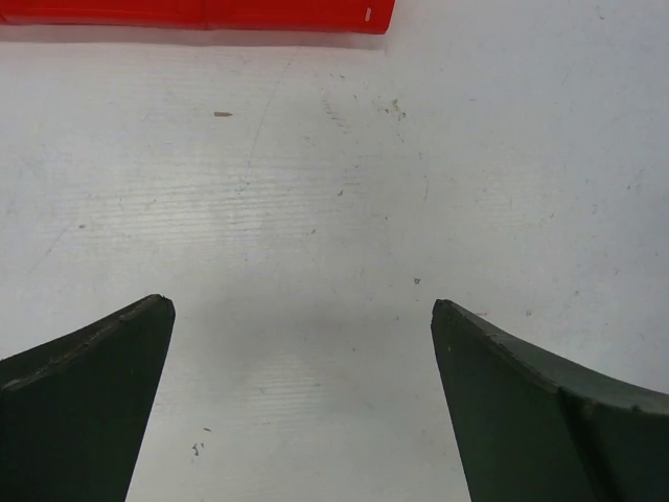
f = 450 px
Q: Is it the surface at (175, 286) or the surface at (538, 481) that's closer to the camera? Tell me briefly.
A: Should be the surface at (538, 481).
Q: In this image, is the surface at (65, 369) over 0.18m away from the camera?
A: no
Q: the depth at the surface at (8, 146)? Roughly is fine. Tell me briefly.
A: 0.29m.
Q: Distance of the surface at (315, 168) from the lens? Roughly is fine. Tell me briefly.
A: Roughly 0.33m from the viewpoint.
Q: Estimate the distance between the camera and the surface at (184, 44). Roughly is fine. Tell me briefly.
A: I'd say 0.31m.
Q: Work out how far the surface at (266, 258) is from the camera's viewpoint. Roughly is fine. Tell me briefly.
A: The camera is 0.32m from the surface at (266, 258).
